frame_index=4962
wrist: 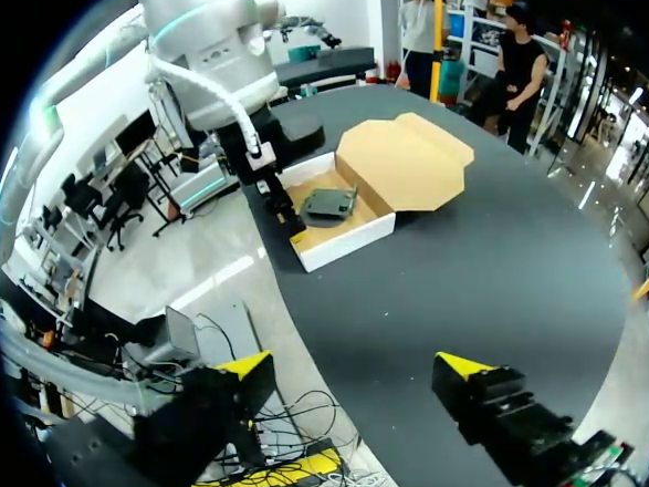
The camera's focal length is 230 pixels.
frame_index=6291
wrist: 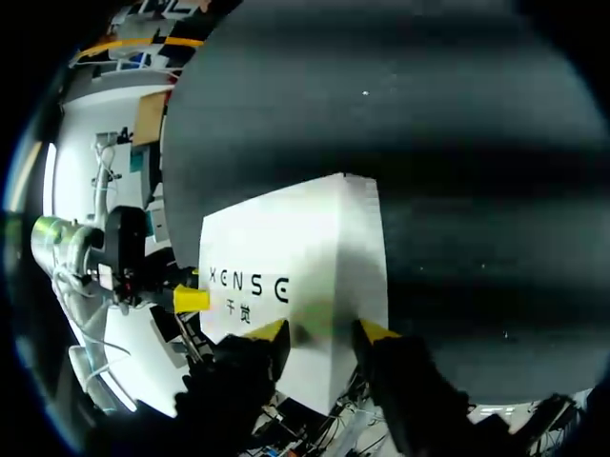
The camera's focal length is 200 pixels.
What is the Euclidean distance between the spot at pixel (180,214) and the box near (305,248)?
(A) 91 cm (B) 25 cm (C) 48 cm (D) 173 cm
(C) 48 cm

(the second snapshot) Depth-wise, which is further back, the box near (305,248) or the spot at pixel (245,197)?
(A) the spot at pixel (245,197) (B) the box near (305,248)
(A) the spot at pixel (245,197)

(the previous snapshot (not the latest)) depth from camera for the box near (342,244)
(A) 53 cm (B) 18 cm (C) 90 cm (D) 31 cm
(D) 31 cm

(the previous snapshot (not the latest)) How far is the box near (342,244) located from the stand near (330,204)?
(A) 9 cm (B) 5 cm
(A) 9 cm

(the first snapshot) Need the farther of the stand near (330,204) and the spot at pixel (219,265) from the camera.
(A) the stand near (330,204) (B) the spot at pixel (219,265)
(B) the spot at pixel (219,265)

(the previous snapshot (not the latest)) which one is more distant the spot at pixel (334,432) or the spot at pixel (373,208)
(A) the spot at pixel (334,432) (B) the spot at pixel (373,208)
(A) the spot at pixel (334,432)

